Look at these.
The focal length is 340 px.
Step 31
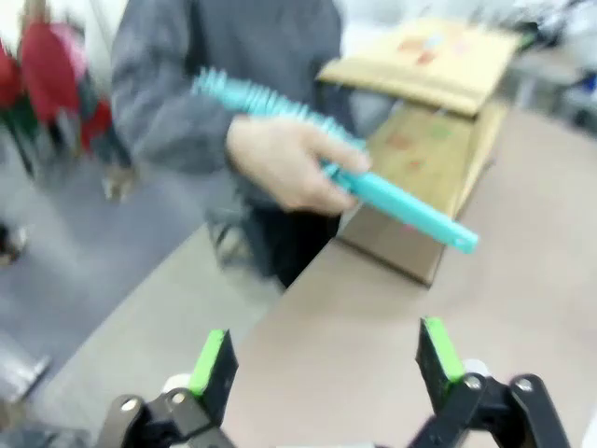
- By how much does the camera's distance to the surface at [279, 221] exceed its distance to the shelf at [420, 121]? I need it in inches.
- ~14in.
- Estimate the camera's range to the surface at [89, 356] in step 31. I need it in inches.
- ~58in.
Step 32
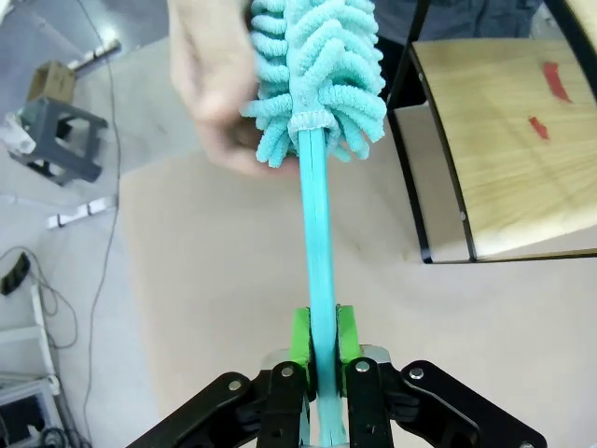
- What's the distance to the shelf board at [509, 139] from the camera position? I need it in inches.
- ~10in.
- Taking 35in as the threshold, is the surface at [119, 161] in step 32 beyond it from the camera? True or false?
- True.
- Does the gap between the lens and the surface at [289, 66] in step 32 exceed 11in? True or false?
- False.
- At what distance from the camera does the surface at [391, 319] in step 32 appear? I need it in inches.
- ~16in.
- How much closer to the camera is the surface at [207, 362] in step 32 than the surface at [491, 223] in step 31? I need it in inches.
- 8in.
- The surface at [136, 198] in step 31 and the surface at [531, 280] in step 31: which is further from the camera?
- The surface at [136, 198] in step 31.
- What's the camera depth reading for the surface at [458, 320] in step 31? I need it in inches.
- ~20in.
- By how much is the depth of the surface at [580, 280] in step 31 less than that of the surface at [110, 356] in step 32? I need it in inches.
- 32in.
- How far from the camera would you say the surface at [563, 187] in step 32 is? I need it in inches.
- ~9in.
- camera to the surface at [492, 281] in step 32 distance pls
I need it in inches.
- ~15in.
